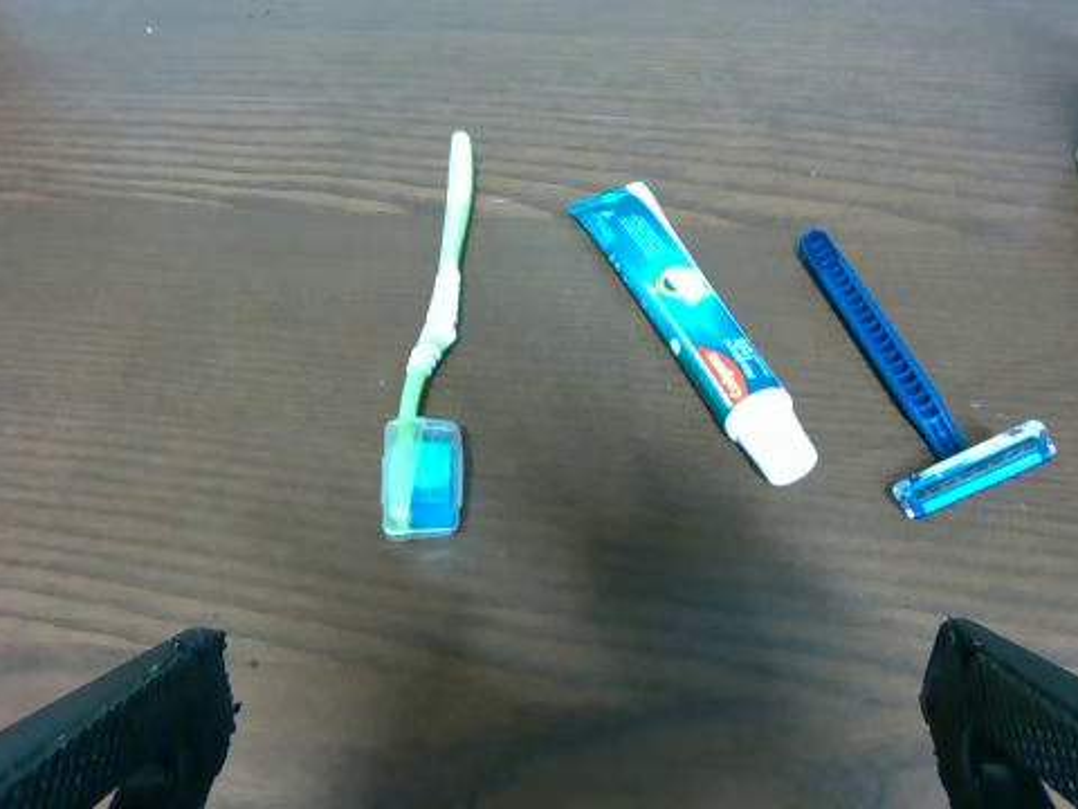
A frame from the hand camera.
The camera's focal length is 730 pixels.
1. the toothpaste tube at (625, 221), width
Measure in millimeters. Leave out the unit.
22
